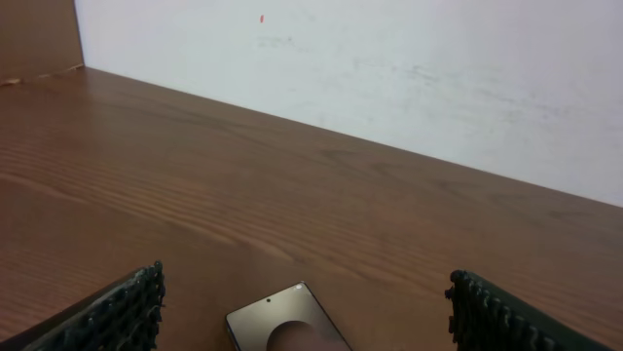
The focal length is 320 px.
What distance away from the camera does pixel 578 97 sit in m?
0.54

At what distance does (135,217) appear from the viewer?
1.056 ft

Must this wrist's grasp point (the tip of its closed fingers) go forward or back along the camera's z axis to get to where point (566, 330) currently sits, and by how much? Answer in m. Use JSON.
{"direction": "back", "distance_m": 0.034}

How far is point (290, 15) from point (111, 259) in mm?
441

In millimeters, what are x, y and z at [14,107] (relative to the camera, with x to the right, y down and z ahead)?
(-420, -96, 439)

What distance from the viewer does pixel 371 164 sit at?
0.54 m

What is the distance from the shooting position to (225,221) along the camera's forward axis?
345 mm

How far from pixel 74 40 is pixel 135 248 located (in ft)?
1.65

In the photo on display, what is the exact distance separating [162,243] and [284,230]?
0.12 m

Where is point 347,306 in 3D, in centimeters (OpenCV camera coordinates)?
(3.0, 11.9, 28.9)

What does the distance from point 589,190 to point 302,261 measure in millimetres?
630

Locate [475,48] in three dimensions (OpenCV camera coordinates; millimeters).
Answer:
(264, -209, 512)

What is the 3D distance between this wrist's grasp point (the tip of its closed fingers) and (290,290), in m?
0.20

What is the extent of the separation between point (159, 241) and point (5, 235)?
0.404 feet

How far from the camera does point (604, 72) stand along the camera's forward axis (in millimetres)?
512

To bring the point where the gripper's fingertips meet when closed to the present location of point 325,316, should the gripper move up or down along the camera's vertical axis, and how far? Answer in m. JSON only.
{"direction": "down", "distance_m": 0.084}

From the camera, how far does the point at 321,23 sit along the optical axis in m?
0.52

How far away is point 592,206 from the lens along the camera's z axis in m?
0.60

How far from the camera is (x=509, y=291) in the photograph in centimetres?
35.2

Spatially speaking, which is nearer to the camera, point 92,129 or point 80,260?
point 80,260

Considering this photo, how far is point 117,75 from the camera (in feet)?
2.00

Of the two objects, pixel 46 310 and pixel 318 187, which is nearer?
pixel 46 310

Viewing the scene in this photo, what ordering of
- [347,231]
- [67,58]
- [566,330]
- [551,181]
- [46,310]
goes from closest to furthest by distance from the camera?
[566,330] < [46,310] < [347,231] < [67,58] < [551,181]

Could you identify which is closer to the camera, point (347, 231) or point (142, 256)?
point (142, 256)

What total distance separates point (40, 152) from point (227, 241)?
260mm

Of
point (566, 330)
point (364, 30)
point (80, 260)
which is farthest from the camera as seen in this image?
point (364, 30)

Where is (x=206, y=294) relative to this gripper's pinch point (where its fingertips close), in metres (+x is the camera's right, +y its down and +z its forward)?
(-0.090, 0.067, 0.172)
